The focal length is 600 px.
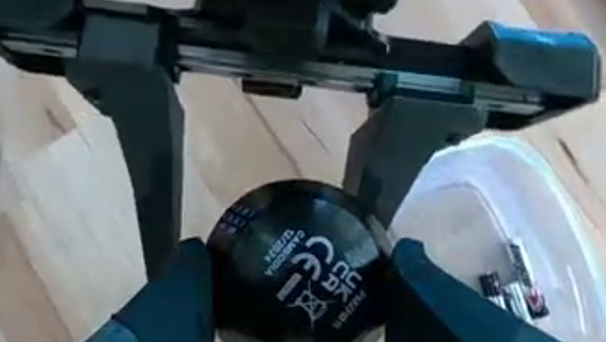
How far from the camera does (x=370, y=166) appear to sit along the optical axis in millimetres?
157

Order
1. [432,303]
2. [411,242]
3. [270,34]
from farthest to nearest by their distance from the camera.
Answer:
[270,34]
[411,242]
[432,303]

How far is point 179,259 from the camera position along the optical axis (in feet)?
0.314

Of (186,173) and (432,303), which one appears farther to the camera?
(186,173)

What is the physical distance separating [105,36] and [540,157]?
0.818 feet

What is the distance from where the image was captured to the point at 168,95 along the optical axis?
149mm

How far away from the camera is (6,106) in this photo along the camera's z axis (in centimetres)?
29.6

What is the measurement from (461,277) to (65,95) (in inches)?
8.75

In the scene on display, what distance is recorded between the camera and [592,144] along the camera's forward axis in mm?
330

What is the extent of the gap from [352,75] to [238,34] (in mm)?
32

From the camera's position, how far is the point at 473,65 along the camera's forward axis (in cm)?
16.0

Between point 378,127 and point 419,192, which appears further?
point 419,192

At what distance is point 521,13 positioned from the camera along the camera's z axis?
33.4 cm

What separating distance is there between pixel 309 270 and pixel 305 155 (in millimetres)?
218

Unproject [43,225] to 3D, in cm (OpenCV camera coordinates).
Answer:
(-13.0, 2.7, 28.9)

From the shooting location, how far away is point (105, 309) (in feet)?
0.941

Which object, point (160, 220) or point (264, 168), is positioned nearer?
point (160, 220)

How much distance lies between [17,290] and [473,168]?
23.7 centimetres

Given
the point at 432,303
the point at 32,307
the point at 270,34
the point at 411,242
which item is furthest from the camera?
the point at 32,307

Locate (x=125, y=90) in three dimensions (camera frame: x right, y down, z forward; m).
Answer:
(-0.045, -0.020, 0.148)

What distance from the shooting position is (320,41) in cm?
15.5

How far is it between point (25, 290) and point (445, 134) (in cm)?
22.3

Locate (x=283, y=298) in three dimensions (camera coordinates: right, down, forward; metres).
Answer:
(-0.003, 0.020, 0.093)
